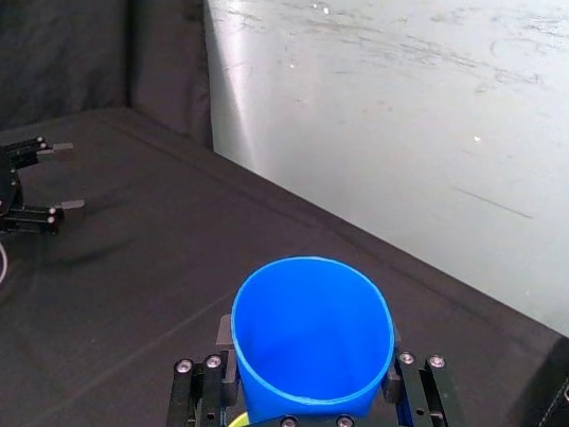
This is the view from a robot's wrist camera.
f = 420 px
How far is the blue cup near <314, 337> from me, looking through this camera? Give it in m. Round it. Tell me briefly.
The camera is 0.19 m from the blue cup near <314, 337>.

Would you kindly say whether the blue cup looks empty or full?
Empty

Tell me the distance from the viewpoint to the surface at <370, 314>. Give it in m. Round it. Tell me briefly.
The surface at <370, 314> sits about 0.17 m away.

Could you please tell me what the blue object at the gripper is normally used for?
Holding drinks

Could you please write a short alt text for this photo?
A blue cup sits at a black robot gripper above a dark cloth surface, beside a scuffed grey panel.

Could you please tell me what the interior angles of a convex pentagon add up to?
The interior angles of a convex pentagon add up to 540 degrees.

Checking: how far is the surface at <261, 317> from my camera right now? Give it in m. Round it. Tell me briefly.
Its depth is about 0.18 m.

